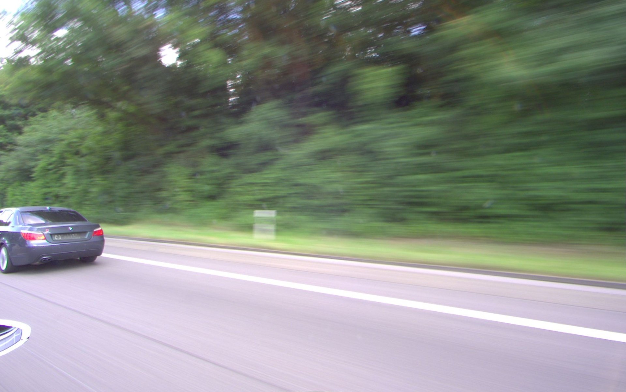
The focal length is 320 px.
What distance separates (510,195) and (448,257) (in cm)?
309

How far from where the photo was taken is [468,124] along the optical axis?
12.5 metres

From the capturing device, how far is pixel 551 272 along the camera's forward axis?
644cm

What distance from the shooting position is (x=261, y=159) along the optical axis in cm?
1464

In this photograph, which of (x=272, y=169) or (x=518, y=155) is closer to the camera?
(x=518, y=155)

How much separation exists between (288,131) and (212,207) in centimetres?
540

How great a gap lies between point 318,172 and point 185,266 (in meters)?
6.52

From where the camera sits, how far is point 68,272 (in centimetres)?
713

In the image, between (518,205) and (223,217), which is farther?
(223,217)

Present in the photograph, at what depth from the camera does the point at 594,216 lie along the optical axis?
8363 millimetres

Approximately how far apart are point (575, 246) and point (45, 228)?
12.0 m

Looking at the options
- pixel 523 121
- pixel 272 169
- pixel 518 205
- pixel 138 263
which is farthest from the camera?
pixel 272 169

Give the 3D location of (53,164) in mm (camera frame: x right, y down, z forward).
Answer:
(-21000, -2869, 25831)

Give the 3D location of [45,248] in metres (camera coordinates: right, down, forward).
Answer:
(-5.06, 0.84, 6.05)

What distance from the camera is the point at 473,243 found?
9.26 meters

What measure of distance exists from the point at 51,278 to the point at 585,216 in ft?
41.1

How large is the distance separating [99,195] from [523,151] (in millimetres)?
23476

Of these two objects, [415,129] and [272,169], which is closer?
[415,129]

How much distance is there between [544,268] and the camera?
21.7ft

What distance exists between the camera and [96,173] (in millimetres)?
22234

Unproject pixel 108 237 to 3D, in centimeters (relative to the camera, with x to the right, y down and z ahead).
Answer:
(-467, 79, 730)

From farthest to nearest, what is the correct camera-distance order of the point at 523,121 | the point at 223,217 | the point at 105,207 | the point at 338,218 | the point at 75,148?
the point at 75,148, the point at 105,207, the point at 223,217, the point at 338,218, the point at 523,121

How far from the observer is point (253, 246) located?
1062 cm
